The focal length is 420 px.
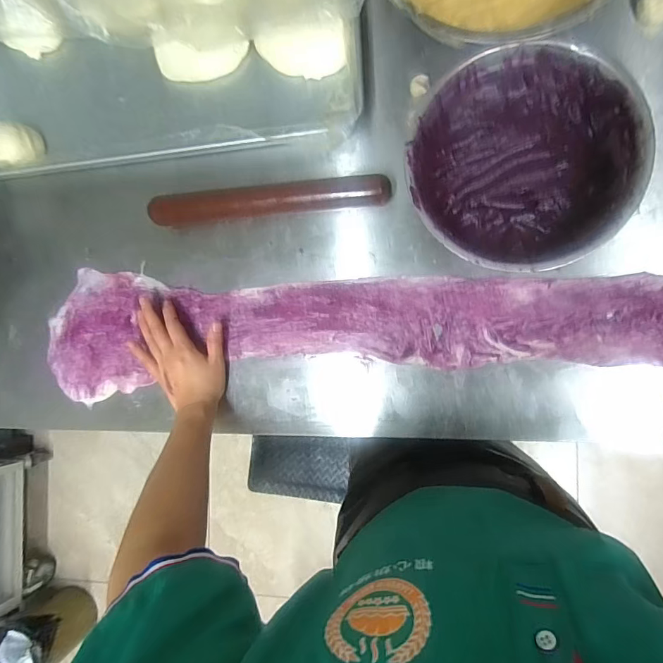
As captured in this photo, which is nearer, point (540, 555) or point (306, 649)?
point (306, 649)

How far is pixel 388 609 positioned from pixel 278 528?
1.38 m

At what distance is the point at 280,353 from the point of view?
0.58 meters

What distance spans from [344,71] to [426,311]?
0.33 m

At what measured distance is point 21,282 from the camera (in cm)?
70.4

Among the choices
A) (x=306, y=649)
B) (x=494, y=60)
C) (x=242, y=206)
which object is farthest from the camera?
(x=242, y=206)

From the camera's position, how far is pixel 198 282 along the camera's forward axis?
61.8 centimetres

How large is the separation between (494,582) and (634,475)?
1290mm

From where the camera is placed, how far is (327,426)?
22.37 inches

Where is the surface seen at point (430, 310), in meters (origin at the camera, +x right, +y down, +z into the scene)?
(0.128, -0.026, 0.539)

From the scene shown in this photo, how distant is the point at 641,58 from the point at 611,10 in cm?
7.0

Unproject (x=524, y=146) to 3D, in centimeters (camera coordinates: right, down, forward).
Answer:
(23.7, -22.4, 51.0)

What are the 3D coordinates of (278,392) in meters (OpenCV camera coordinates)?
(-0.070, 0.083, 0.580)

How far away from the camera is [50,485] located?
5.554ft

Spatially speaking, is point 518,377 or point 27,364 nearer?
point 518,377

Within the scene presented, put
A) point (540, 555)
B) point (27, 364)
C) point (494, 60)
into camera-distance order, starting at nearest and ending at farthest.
point (540, 555) → point (494, 60) → point (27, 364)

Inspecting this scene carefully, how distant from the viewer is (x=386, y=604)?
22.1 centimetres

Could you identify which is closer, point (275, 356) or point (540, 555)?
point (540, 555)

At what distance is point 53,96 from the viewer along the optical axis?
0.69 metres

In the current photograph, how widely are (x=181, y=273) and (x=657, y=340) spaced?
62.2cm

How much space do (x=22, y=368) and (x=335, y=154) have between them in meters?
0.57

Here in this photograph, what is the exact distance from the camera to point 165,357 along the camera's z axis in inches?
22.97

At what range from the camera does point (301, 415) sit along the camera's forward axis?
22.57 inches
